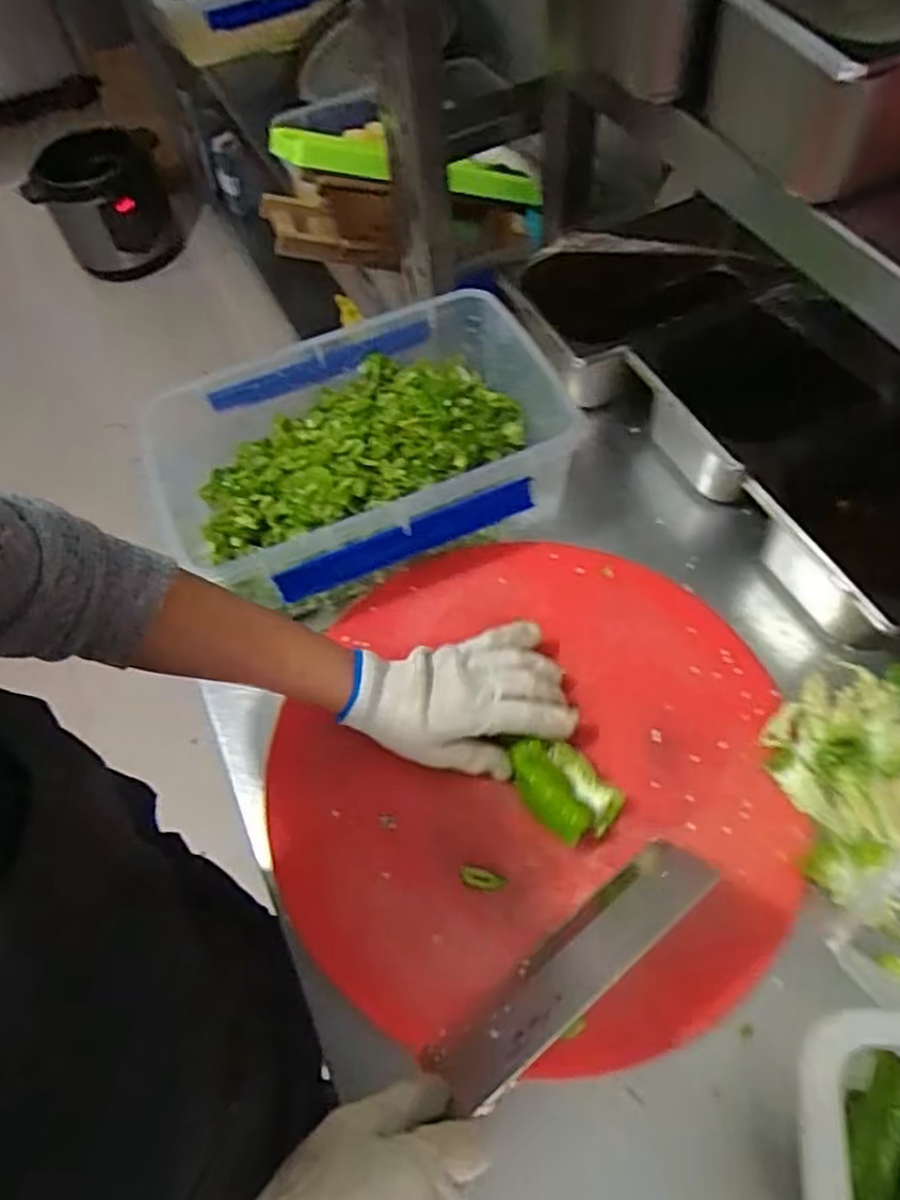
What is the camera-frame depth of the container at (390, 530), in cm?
70.0
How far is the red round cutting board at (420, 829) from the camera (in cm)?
58.4
